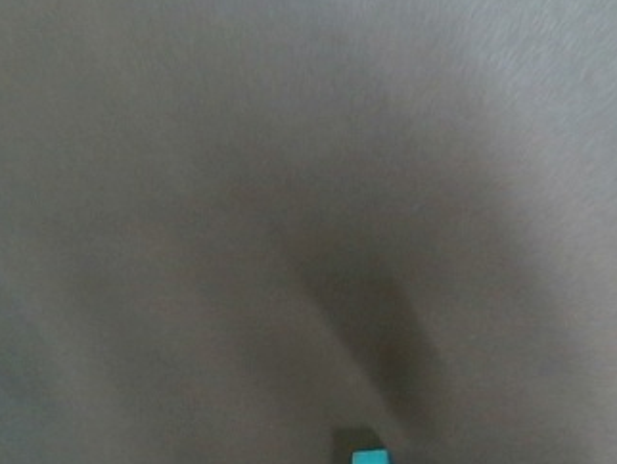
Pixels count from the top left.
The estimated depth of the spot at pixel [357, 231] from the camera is 16.9 centimeters.
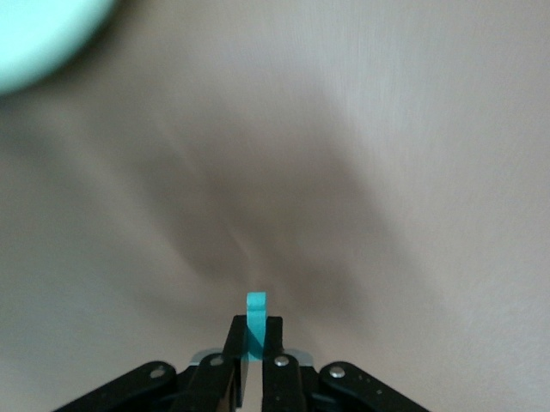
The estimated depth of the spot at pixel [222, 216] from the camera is 17.5 centimeters.
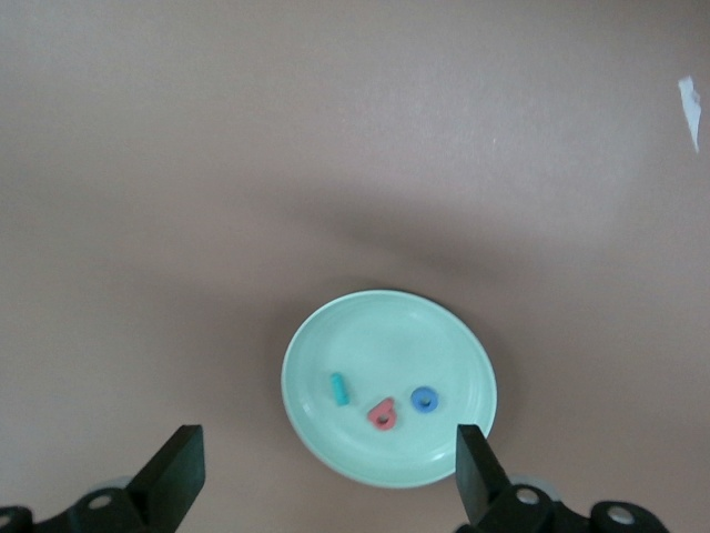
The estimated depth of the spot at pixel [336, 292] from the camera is 41.0 centimeters.
